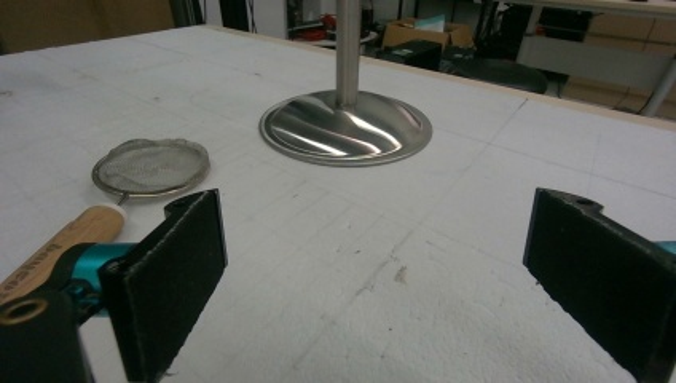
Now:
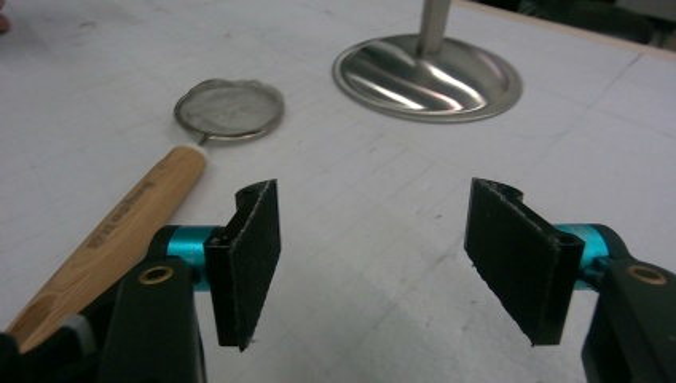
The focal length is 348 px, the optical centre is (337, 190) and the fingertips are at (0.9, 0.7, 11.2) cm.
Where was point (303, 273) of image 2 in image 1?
[224, 320]
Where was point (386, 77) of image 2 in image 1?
[310, 128]
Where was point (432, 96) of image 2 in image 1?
[353, 142]
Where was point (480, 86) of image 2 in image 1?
[396, 131]
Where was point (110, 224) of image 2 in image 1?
[3, 292]
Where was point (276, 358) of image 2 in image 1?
out of view
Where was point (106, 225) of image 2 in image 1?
out of view
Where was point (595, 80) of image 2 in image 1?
[492, 121]
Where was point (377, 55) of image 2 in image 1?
[301, 107]
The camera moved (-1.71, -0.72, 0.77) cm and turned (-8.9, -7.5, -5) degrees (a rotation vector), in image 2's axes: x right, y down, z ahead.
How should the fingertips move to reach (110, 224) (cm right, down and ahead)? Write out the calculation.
In image 1: (3, 292)
Lens distortion: small
Corrected for the turn = (3, 292) rotated by (8.9, 7.5, 5) degrees = (83, 204)
Shift in x = 83 - 110 = -27 px
Pixels from centre = 83 - 337 = -254 px
Depth = (focal length * move right - pixels from centre * move ahead) / shift = (348 * (-1.71) - (-254) * 0.77) / (-27) = (-595.08 - (-195.58)) / (-27) = -399.5 / (-27) = 14.8 cm
Right of the camera = (x - centre x) * depth / focal length = (110 - 337) * 14.8 / 348 = -9.7 cm
Down from the camera = (y - centre y) * depth / focal length = (224 - 190) * 14.8 / 348 = 1.4 cm
Offset = (right, down, depth) - fingertips = (-9.7, 1.4, 14.8) - (0.9, 0.7, 11.2) = (-10.6, 0.7, 3.6) cm
Between the fingers? no
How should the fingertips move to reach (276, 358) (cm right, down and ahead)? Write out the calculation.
In image 1: out of view, so can't triangulate
Depth by eye ~ 12.0 cm
Right of the camera = (x - centre x) * depth / focal length = (276 - 337) * 12.0 / 348 = -2.1 cm
Down from the camera = (y - centre y) * depth / focal length = (358 - 190) * 12.0 / 348 = 5.8 cm
Offset = (right, down, depth) - fingertips = (-2.1, 5.8, 12.0) - (0.9, 0.7, 11.2) = (-3.0, 5.1, 0.8) cm
Between the fingers? no
